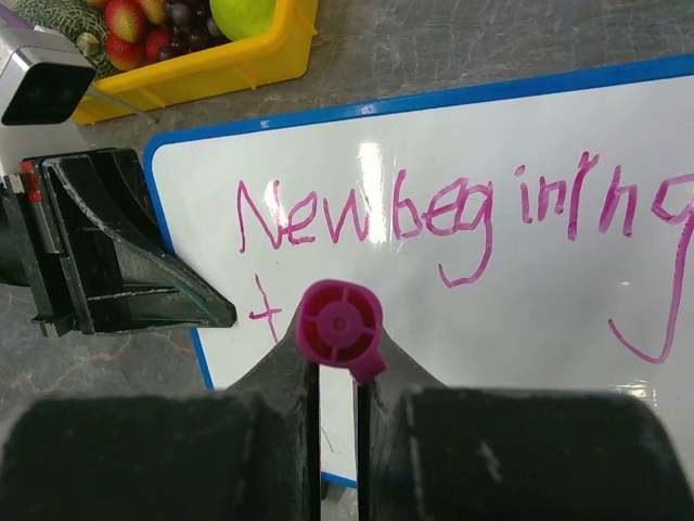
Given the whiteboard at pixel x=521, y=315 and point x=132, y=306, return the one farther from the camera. point x=132, y=306
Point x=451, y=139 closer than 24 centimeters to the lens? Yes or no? yes
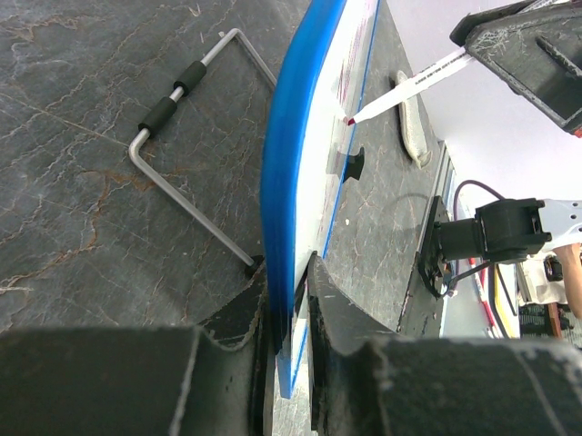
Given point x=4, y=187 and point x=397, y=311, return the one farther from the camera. point x=397, y=311
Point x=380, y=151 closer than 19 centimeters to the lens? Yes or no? no
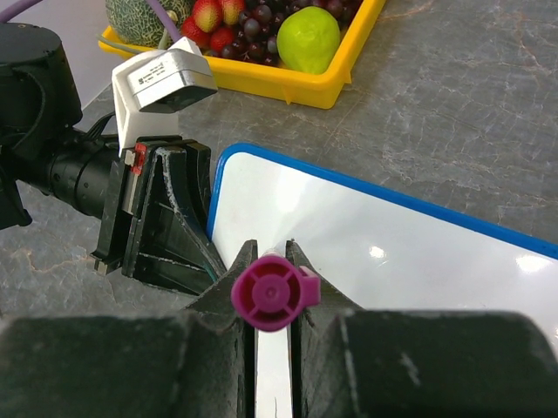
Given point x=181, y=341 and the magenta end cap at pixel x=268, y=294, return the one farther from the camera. magenta end cap at pixel x=268, y=294
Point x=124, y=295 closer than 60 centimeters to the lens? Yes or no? yes
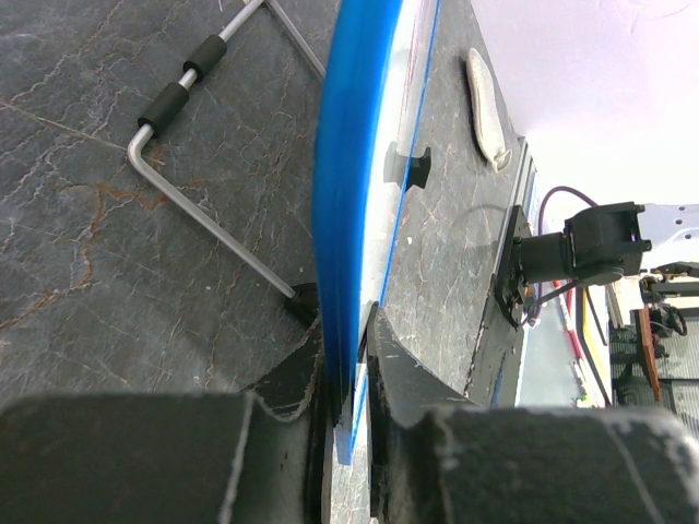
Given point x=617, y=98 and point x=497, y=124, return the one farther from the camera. point x=617, y=98
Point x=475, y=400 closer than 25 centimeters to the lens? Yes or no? no
